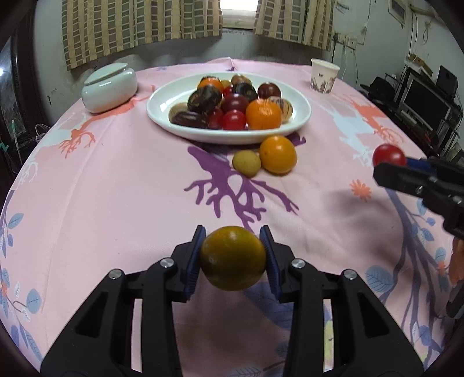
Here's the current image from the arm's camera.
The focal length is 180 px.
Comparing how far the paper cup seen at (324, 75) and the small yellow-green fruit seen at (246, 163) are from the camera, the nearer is the small yellow-green fruit.
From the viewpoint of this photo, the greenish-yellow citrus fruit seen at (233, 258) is 3.2 inches away.
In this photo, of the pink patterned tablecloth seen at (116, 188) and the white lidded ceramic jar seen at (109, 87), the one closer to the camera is the pink patterned tablecloth.
